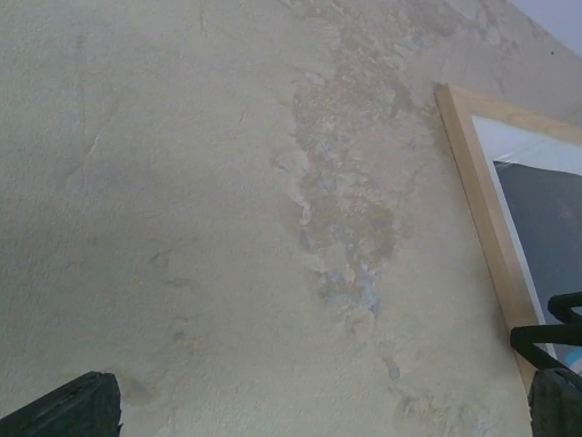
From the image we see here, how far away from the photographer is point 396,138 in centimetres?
33.3

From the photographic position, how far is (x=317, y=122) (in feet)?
0.958

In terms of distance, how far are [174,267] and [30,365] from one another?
0.067 meters

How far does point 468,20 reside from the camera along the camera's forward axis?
48.7 centimetres

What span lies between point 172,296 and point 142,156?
0.225 ft

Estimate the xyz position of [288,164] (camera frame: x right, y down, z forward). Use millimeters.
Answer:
(-1, -32, 265)

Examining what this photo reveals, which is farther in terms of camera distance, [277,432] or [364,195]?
[364,195]

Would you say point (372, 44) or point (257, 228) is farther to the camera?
point (372, 44)

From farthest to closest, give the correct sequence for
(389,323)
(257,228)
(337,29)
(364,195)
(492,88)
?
(492,88) > (337,29) > (364,195) > (389,323) > (257,228)

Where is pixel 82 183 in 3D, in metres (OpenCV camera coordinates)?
(-0.089, -0.015, 0.197)

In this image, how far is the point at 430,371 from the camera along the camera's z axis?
10.50 inches

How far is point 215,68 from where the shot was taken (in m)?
0.262

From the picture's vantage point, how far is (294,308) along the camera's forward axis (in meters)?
0.231

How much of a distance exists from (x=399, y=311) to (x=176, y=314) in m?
0.139

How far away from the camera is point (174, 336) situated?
0.635 ft

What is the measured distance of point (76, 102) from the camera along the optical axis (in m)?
0.209

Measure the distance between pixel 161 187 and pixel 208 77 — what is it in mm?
77

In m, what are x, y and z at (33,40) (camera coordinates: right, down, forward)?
(-0.115, -0.079, 0.209)

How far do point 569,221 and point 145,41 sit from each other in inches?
16.46

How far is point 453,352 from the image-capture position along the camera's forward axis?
0.284 metres

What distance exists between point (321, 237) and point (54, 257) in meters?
0.136

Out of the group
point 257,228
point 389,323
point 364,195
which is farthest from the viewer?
point 364,195
